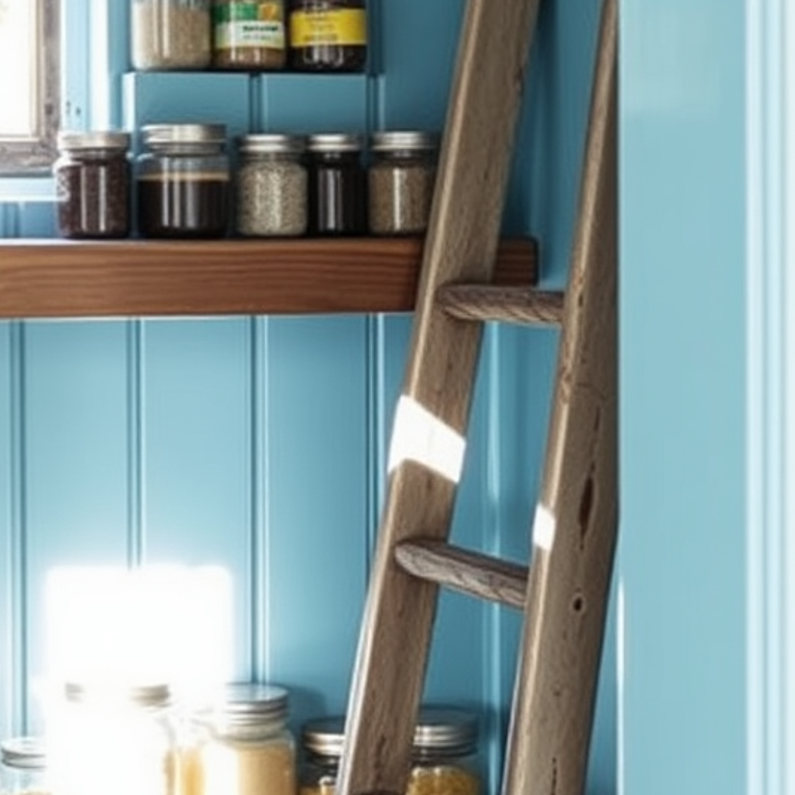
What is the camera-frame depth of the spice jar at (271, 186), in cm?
239.8
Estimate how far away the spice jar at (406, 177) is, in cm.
243.2
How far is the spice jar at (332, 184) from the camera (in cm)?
243.4
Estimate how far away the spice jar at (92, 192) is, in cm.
235.5
